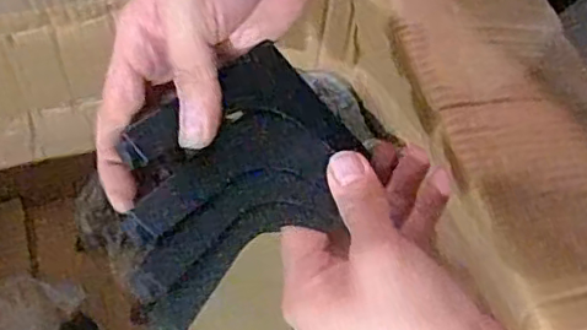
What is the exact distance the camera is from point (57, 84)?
23.65 inches

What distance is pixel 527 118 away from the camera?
493 millimetres

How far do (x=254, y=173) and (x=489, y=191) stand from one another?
165mm

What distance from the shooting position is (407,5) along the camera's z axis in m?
0.53

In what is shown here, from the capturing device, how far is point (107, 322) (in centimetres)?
60.1

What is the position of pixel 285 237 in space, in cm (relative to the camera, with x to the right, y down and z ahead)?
(-0.4, 3.5, 34.3)

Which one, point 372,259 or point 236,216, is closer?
point 372,259

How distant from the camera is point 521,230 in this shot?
17.14 inches

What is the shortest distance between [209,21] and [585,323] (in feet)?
0.86

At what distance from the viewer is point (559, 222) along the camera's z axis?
44.7 centimetres

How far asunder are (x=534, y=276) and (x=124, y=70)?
0.838 ft

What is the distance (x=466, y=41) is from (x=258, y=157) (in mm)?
229

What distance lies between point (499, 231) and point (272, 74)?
0.17 metres

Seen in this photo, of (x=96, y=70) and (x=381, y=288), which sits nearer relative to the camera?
(x=381, y=288)

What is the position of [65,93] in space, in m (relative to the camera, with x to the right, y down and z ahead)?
(-0.195, -0.061, 0.614)

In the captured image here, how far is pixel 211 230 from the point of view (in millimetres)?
354

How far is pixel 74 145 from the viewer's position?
2.207 ft

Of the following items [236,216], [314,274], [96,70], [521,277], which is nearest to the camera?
[314,274]

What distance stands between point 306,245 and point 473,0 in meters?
0.30

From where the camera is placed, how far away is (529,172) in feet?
1.53

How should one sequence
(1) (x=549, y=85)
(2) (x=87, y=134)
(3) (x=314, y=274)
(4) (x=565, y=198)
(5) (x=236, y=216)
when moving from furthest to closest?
(2) (x=87, y=134) → (1) (x=549, y=85) → (4) (x=565, y=198) → (5) (x=236, y=216) → (3) (x=314, y=274)

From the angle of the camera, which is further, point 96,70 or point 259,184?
point 96,70

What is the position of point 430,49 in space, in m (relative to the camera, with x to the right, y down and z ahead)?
(0.097, -0.082, 0.508)
